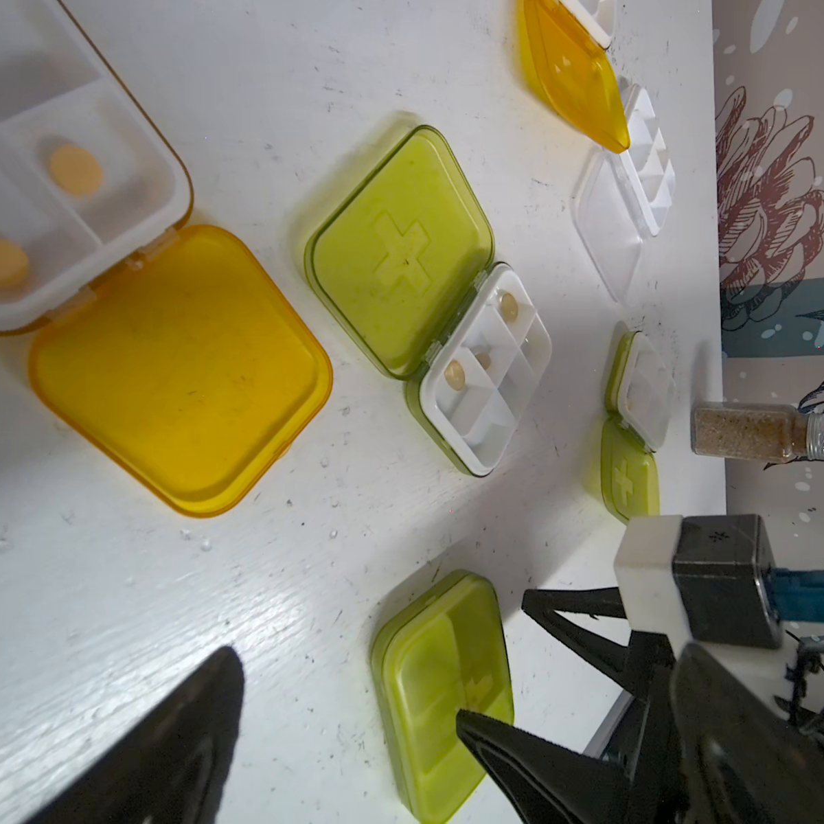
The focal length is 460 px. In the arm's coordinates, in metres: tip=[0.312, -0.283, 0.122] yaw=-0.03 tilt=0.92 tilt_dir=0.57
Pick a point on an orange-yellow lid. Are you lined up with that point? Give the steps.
Orange-yellow lid: at (185, 370)
Where the gripper would land if it went straight down: (241, 551)
Gap right in the image ≈ -0.019 m
Gap up in the image ≈ 0.059 m
Image right, in the arm's axes = (cos(yaw), sin(yaw)) = (cos(-0.03), sin(-0.03)) = (1.000, -0.030)
Image up, in the arm's axes = (-sin(yaw), cos(yaw)) = (0.030, 1.000)
Move = gap right · image right + gap up · image up = -0.019 · (1.000, -0.030) + 0.059 · (0.030, 1.000) = (-0.017, 0.060) m
Goal = tip + move = (0.312, -0.283) + (-0.017, 0.060) = (0.295, -0.223) m
Length of the move = √((-0.017)² + 0.060²) = 0.062 m
Lined up (within 0.02 m)? 0.062 ≥ 0.02, so no
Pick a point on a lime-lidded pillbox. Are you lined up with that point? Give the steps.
Lime-lidded pillbox: at (432, 307)
Where the gripper would land if it went straight down: (241, 551)
Gap right in the image ≈ 0.092 m
Gap up in the image ≈ 0.094 m
Image right, in the arm's axes = (cos(yaw), sin(yaw)) = (cos(-0.03), sin(-0.03)) = (1.000, -0.030)
Image up, in the arm's axes = (-sin(yaw), cos(yaw)) = (0.030, 1.000)
Move = gap right · image right + gap up · image up = 0.092 · (1.000, -0.030) + 0.094 · (0.030, 1.000) = (0.095, 0.091) m
Goal = tip + move = (0.312, -0.283) + (0.095, 0.091) = (0.407, -0.192) m
Length of the move = √(0.095² + 0.091²) = 0.132 m
Lined up (within 0.02 m)? 0.132 ≥ 0.02, so no
